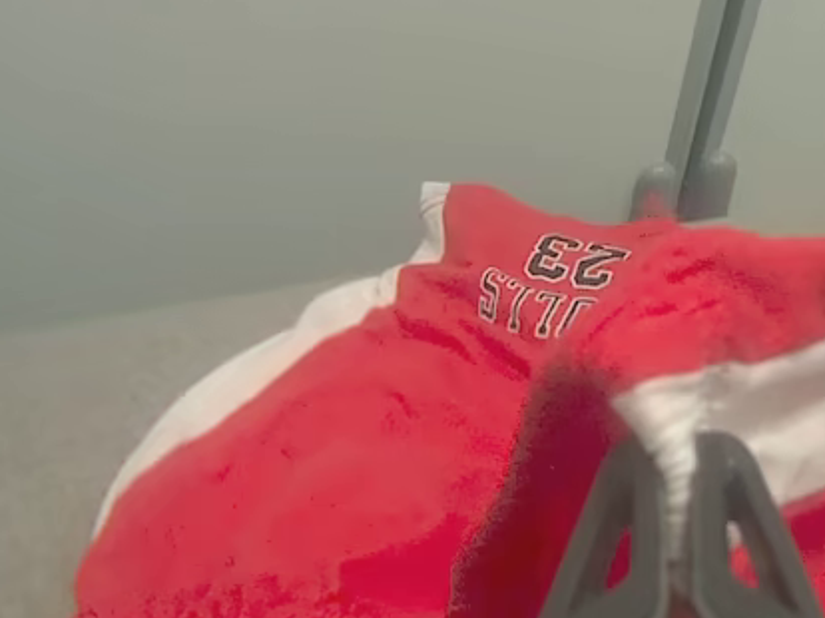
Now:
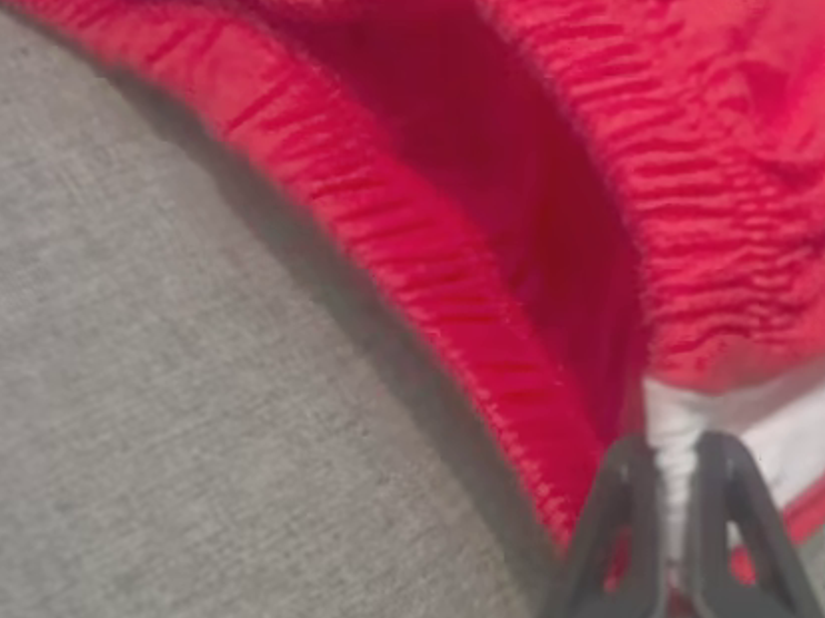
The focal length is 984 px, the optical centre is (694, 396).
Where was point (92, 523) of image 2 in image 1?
out of view
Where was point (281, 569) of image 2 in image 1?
out of view
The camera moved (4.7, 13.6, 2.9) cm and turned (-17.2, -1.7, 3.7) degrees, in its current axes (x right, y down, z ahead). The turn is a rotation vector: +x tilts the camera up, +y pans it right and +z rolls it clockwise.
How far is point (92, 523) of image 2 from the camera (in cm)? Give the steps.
Match in image 1: out of view, so can't triangulate
Depth ≈ 11.1 cm
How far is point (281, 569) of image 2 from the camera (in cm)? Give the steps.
Match in image 1: out of view, so can't triangulate
Depth ≈ 11.4 cm
